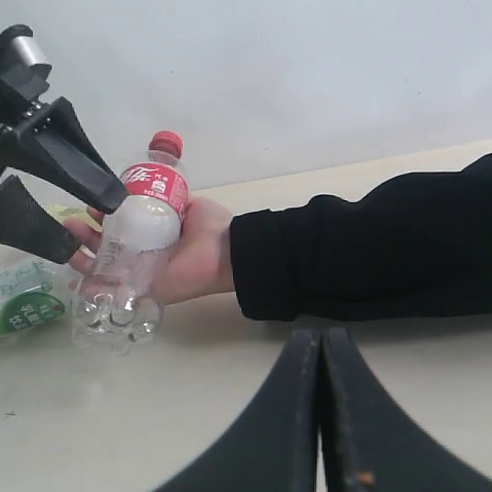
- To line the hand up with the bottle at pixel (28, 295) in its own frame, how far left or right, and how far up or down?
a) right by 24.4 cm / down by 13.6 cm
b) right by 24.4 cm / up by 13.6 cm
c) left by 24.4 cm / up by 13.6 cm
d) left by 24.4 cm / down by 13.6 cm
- d
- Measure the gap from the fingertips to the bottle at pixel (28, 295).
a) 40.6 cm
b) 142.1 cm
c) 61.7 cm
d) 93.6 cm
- a
